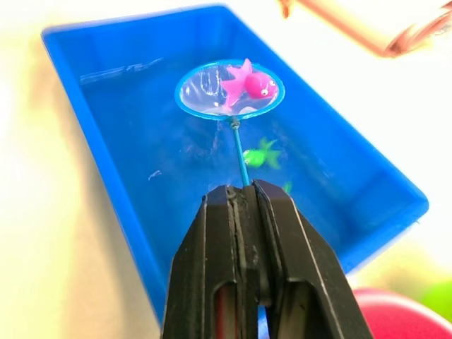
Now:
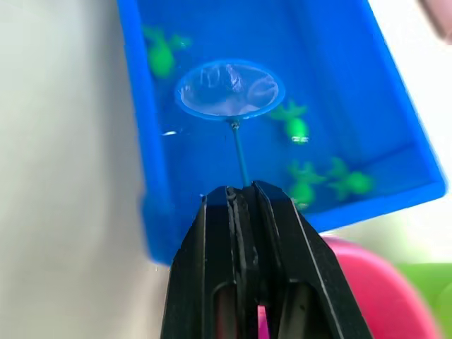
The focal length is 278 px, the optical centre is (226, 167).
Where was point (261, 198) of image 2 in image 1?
on the gripper
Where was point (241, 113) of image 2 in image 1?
moved
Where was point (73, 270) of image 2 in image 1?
out of view
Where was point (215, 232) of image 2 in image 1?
on the gripper
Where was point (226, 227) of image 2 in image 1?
on the gripper
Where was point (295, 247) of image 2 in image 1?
on the gripper
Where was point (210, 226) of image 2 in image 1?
on the gripper
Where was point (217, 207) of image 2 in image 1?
on the gripper
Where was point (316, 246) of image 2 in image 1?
on the gripper
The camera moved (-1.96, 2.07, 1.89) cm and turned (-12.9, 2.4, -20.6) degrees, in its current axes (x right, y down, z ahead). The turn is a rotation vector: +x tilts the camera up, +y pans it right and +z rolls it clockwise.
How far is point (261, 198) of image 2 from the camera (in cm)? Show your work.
Match in image 1: it moves with the camera, so can't triangulate
Depth by eye ~ 7.5 cm
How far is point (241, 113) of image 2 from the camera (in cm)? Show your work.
Match in image 1: it moved, so can't triangulate
Depth by eye ~ 19.1 cm
